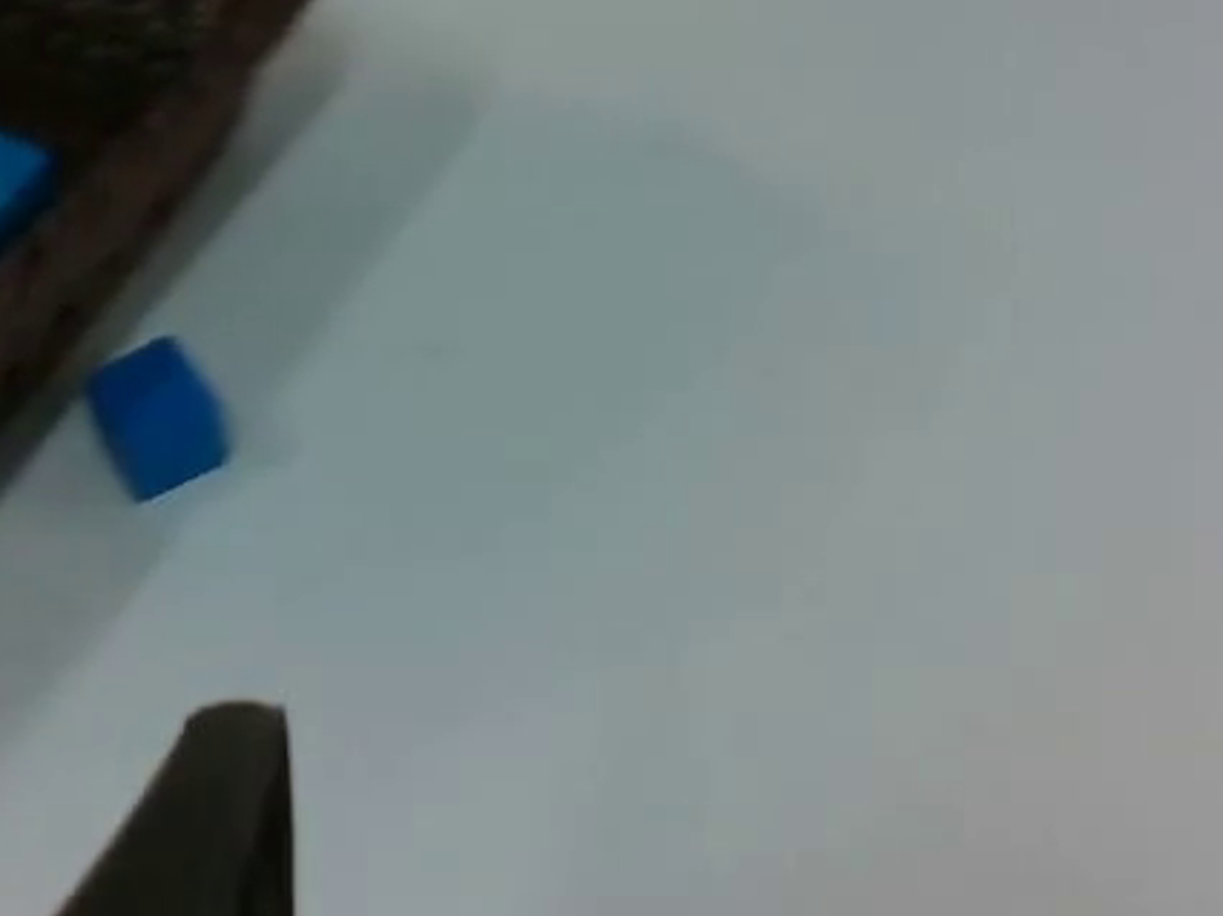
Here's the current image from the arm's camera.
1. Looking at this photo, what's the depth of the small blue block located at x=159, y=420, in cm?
47.6 cm
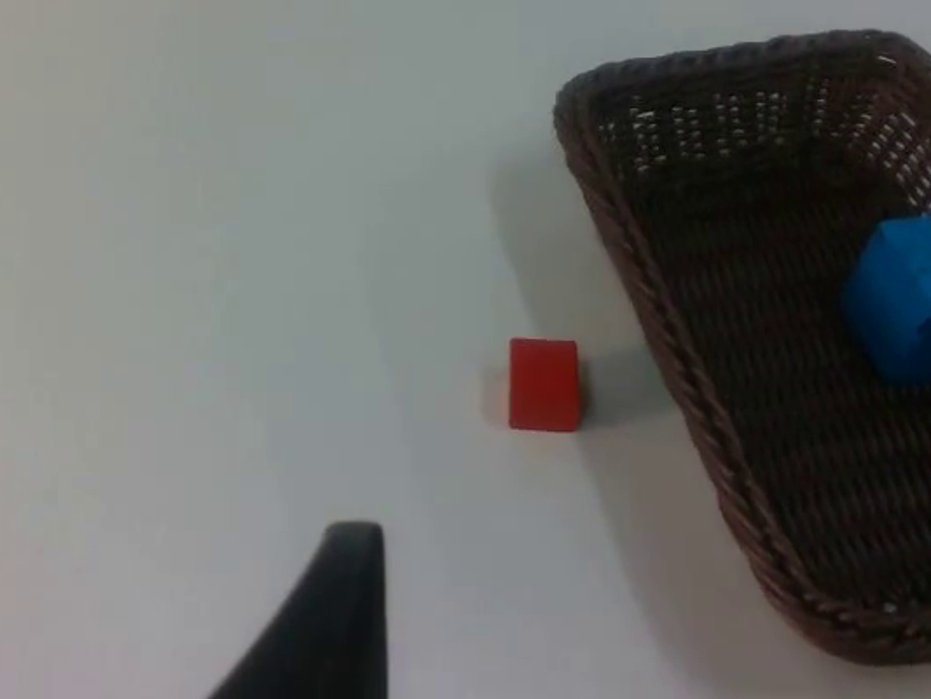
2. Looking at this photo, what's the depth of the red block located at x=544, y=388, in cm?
44.5 cm
